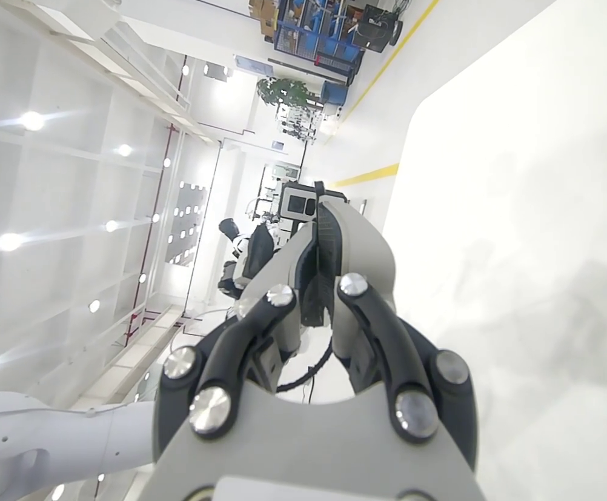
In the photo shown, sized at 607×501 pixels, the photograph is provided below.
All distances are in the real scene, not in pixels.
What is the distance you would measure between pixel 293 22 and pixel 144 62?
3224 mm

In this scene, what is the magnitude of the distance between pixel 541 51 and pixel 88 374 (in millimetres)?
7684

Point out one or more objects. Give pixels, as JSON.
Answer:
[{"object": "thin zip tie", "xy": [317, 186]}]

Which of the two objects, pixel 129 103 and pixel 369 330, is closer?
pixel 369 330

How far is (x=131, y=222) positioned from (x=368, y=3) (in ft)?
20.07

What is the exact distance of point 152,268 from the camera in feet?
23.14

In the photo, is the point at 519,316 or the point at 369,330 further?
the point at 519,316

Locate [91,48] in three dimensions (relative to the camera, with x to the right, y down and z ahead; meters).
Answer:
(-3.230, -3.097, 3.941)

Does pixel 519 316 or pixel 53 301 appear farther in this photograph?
pixel 53 301

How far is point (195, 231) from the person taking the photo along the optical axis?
23.791 ft

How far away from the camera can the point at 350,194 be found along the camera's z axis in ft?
10.98

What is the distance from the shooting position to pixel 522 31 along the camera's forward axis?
1.003 ft

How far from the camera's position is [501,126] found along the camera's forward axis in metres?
0.31

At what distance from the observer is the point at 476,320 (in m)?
0.30

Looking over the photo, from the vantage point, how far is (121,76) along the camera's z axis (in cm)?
471.1

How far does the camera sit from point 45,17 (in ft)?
10.99

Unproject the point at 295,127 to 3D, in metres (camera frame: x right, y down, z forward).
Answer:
(-0.170, -3.029, 6.280)

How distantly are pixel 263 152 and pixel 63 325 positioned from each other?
5.27 meters
